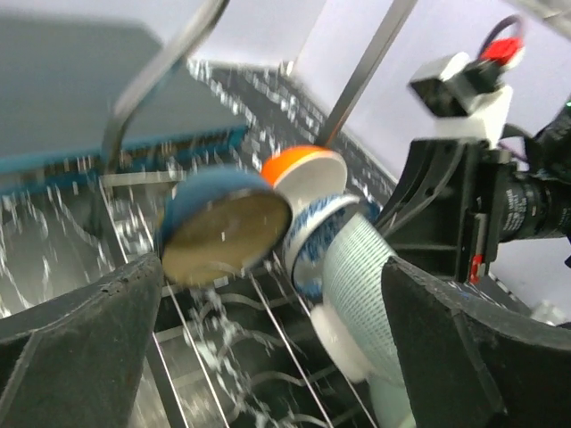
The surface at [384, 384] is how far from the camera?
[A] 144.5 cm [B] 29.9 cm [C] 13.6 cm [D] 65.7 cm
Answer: B
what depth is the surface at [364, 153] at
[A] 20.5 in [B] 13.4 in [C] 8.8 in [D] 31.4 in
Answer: D
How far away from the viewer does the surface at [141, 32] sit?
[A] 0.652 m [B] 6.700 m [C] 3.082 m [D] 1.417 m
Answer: A
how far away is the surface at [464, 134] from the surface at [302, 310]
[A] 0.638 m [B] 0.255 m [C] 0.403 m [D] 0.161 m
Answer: B
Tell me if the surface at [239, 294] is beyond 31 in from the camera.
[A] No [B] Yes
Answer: A
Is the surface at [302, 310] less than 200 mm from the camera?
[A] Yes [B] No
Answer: B
